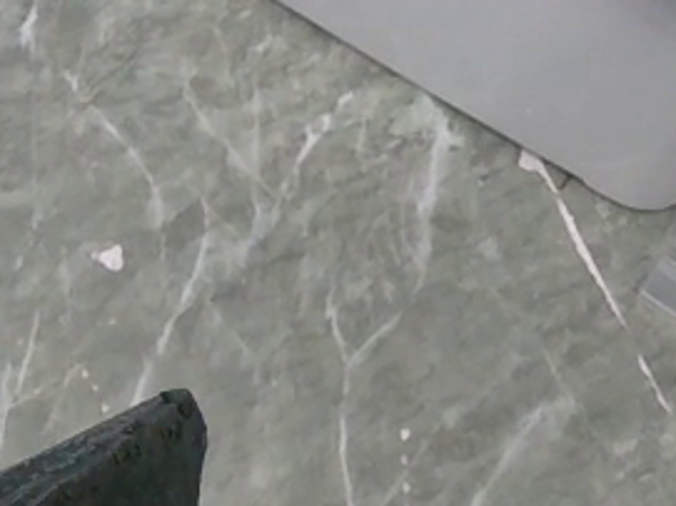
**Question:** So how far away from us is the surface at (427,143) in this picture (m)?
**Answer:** 0.473 m

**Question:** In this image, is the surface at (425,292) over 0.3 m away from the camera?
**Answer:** Yep

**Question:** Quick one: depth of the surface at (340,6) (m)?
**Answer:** 0.464 m

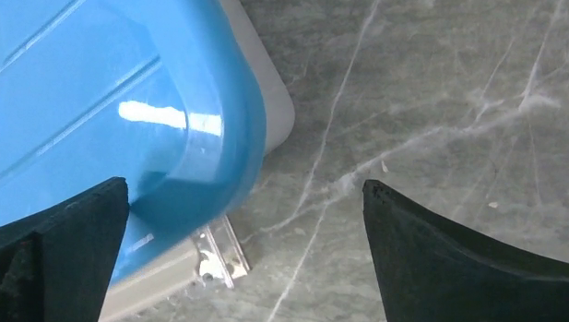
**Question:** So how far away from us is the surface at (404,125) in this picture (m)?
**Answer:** 0.299 m

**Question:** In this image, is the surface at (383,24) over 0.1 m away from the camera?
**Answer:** Yep

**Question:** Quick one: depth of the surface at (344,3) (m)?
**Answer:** 0.300 m

